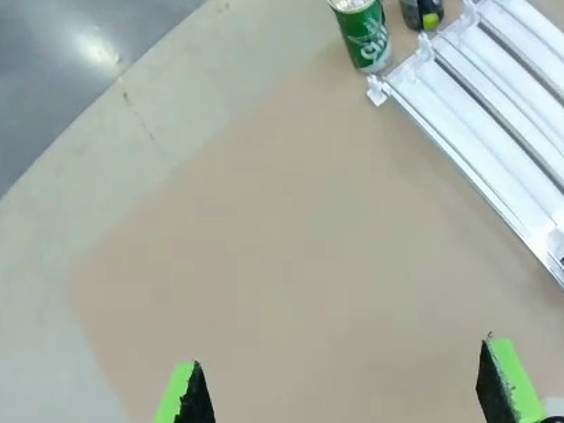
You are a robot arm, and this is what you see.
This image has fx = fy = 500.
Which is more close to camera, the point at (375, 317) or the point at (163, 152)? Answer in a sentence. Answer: Comparing the point at (375, 317) and the point at (163, 152), the smaller distance from the camera belongs to the point at (375, 317).
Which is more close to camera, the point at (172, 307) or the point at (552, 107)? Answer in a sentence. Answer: Comparing the point at (172, 307) and the point at (552, 107), the smaller distance from the camera belongs to the point at (552, 107).
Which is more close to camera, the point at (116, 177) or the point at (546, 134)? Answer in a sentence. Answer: Comparing the point at (116, 177) and the point at (546, 134), the smaller distance from the camera belongs to the point at (546, 134).
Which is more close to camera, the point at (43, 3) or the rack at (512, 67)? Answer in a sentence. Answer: Comparing the point at (43, 3) and the rack at (512, 67), the smaller distance from the camera belongs to the rack at (512, 67).
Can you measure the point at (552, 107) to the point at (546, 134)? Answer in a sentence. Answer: The point at (552, 107) and the point at (546, 134) are 4 cm apart.
